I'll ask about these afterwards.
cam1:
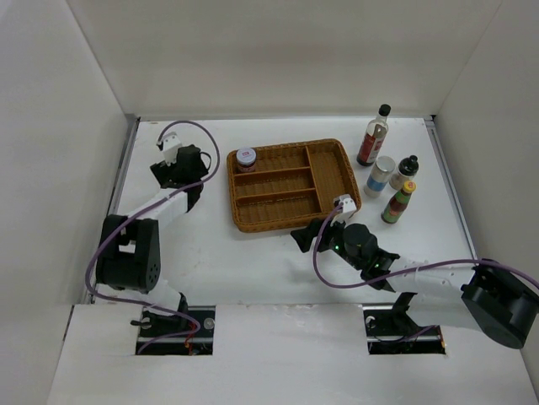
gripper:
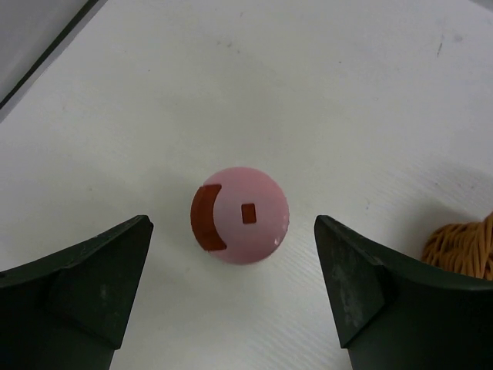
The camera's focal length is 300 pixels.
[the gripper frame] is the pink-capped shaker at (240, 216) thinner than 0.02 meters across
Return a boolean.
False
